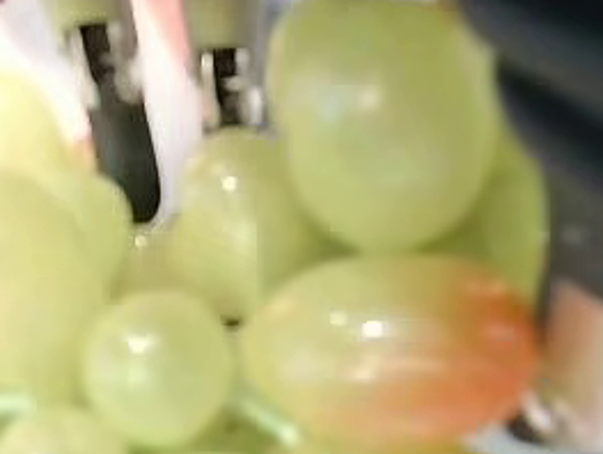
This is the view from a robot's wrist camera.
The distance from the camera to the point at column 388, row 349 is three inches.
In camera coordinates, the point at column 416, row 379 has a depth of three inches.
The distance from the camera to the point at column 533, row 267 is four inches.
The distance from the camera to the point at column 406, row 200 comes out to four inches.
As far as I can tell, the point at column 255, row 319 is four inches from the camera.
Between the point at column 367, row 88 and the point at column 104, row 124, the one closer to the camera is the point at column 367, row 88.
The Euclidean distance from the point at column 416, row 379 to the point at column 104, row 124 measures three inches.
